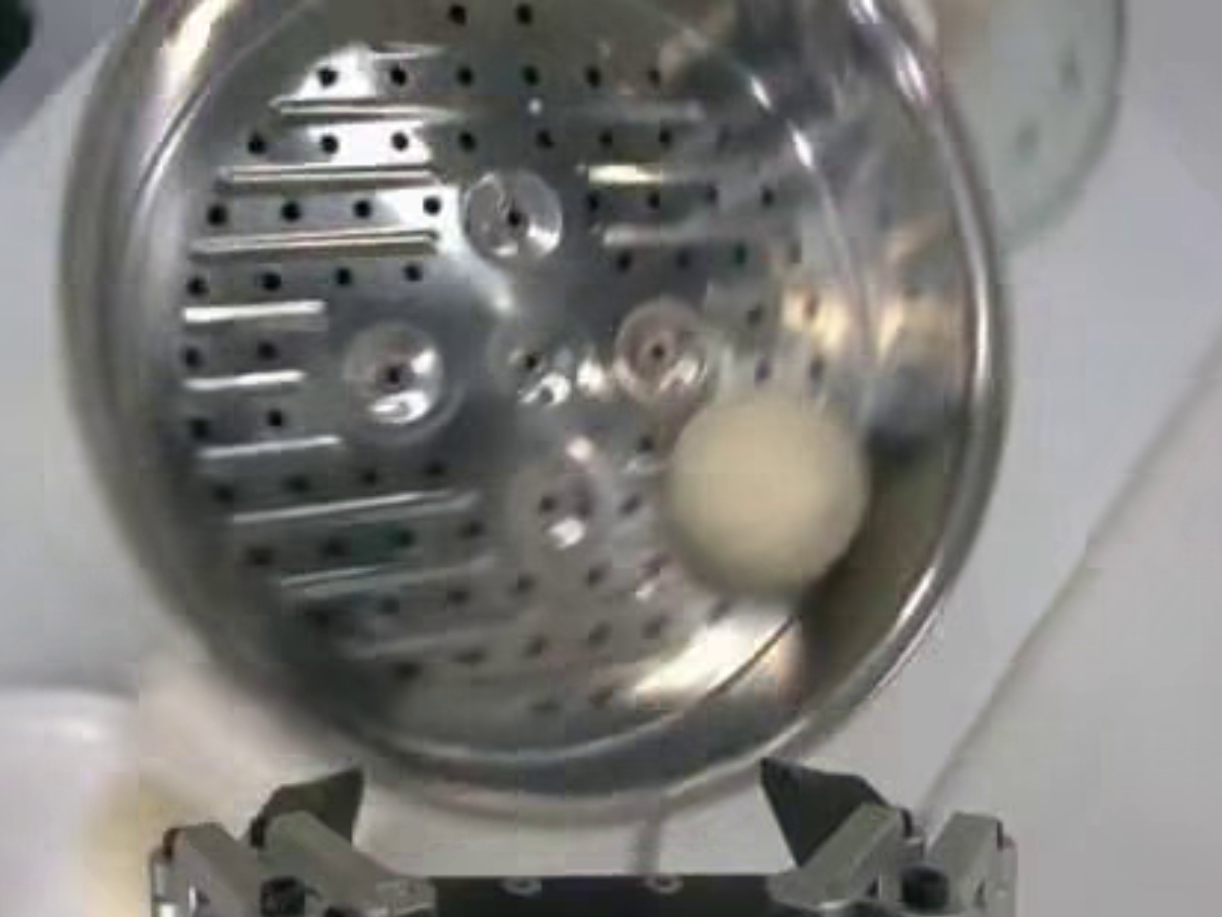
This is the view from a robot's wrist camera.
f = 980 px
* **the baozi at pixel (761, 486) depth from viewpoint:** 0.35 m.
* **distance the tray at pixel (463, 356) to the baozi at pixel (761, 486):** 0.12 m.
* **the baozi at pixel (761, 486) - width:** 0.07 m.
